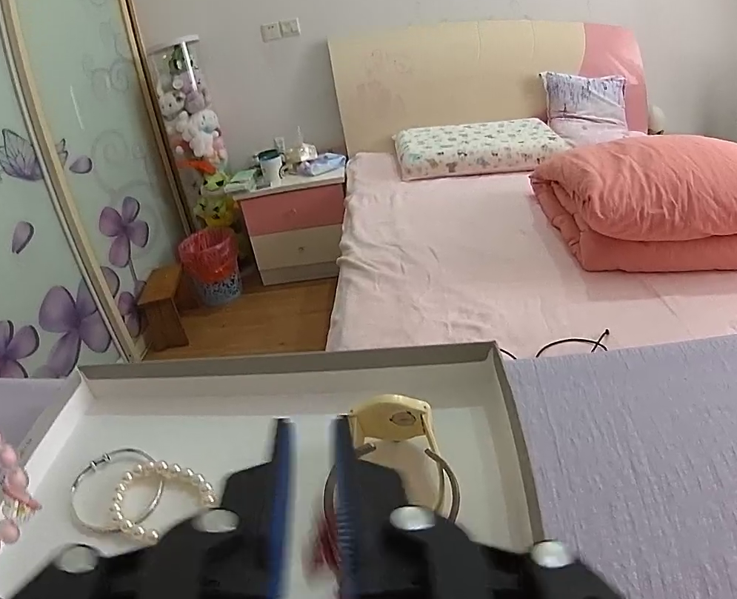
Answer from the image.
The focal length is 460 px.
Next: point column 166, row 409 or point column 47, row 218, which is closer to the camera?
point column 166, row 409

Looking at this photo, is point column 459, row 37 or point column 165, row 206 farther from where the picture was taken?
point column 165, row 206

Give me the range from the camera to point column 489, row 509. Give it in cm. Just the number.
22

What is the distance between the camera and point column 332, row 411? Give it in cm. Just the number.
30

